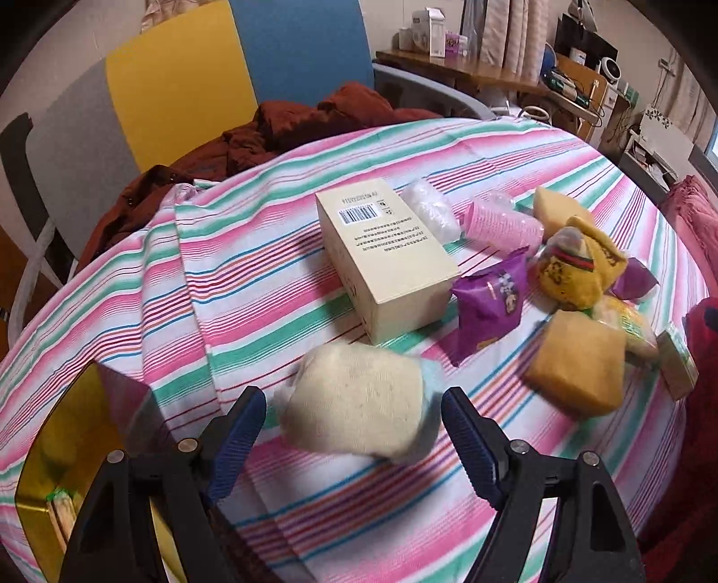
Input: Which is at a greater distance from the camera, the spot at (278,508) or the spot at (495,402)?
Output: spot at (495,402)
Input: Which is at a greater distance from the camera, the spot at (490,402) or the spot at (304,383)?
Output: spot at (490,402)
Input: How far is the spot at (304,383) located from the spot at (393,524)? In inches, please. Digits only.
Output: 3.6
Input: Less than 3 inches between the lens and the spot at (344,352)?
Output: nope
